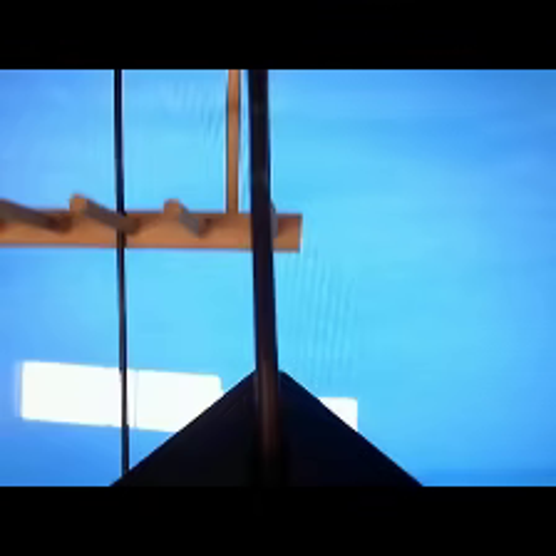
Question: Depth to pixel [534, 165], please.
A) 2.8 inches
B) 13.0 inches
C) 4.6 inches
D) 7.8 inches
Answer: B

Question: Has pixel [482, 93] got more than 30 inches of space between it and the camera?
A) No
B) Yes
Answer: A

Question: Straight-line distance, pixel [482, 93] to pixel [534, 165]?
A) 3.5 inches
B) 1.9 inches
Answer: B

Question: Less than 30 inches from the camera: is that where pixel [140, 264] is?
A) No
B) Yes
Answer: B

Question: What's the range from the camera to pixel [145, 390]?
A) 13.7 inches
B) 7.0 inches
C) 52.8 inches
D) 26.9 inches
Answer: A

